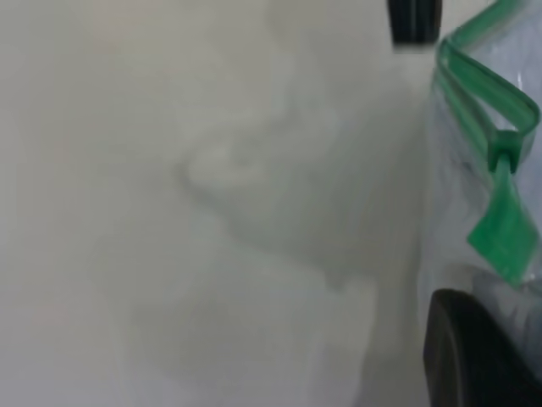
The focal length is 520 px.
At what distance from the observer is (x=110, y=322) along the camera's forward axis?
0.257 meters

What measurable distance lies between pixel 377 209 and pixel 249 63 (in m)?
0.137

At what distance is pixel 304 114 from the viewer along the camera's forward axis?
317 mm

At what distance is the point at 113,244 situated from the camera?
280 mm

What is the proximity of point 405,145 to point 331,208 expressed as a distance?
0.195 ft

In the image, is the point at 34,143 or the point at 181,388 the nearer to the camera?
the point at 181,388

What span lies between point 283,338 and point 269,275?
0.110 feet

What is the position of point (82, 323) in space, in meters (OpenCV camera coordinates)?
(-0.096, 0.056, 0.258)

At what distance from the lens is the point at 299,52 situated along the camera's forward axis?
1.129ft

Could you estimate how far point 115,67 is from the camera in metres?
0.351

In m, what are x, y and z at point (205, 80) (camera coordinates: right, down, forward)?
(-0.046, -0.084, 0.338)

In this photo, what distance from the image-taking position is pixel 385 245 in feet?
0.871

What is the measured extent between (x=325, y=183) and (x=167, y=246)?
0.304ft

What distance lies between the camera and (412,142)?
0.299 m

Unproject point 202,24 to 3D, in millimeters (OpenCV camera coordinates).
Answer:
(-52, -130, 366)

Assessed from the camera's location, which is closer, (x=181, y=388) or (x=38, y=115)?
(x=181, y=388)

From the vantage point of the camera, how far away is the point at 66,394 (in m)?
0.240

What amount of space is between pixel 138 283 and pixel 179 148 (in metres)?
0.087

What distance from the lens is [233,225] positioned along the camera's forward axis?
0.916ft

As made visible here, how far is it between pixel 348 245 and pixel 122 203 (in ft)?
0.419

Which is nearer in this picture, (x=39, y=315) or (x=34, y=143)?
(x=39, y=315)
